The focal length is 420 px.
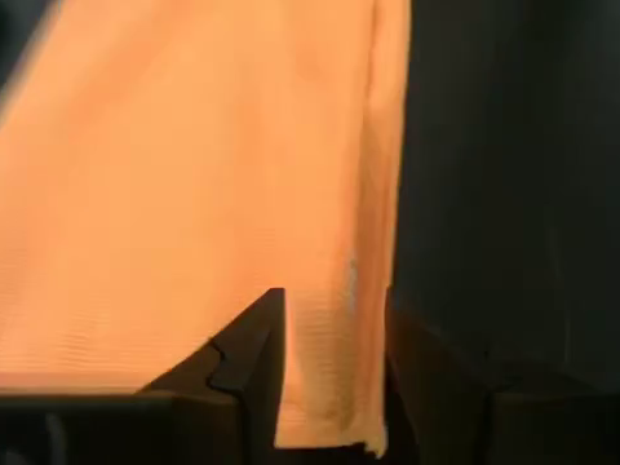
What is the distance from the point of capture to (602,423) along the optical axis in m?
0.041

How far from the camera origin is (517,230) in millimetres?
165

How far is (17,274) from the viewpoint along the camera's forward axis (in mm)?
157

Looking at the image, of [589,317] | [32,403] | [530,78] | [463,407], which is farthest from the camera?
[530,78]

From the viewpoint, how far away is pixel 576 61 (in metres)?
0.195

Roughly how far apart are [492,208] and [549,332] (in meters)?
0.051

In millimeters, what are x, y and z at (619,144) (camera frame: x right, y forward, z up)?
(129, 176, 37)

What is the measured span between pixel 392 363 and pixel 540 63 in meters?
0.171

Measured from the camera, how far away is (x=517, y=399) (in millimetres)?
55

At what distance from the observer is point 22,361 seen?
146 mm

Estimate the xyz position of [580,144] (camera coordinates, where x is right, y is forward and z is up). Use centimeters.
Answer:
(11.4, 17.7, 3.7)

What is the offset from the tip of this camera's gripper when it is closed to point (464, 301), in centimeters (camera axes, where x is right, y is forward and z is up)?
(5.0, 4.6, -0.5)

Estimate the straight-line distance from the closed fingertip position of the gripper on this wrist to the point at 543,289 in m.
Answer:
0.090

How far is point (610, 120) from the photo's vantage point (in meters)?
0.181

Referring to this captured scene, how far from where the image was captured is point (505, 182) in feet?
0.569

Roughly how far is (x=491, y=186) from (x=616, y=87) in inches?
3.05

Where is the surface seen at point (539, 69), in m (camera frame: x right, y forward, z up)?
(0.106, 0.195, 0.076)

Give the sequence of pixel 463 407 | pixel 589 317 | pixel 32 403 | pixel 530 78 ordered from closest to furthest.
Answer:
pixel 32 403, pixel 463 407, pixel 589 317, pixel 530 78

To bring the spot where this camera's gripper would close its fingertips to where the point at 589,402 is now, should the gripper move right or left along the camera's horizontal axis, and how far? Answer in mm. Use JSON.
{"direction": "right", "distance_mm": 21}

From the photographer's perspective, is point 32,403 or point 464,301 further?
point 464,301

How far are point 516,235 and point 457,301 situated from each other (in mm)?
36

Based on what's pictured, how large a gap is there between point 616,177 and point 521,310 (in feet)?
0.233

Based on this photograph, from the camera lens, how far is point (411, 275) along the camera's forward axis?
0.528 ft

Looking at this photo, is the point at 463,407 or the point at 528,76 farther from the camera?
the point at 528,76

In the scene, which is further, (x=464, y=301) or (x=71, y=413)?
(x=464, y=301)

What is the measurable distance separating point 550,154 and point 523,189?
21 millimetres

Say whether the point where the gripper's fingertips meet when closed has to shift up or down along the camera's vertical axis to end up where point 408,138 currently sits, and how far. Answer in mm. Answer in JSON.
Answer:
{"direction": "up", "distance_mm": 61}
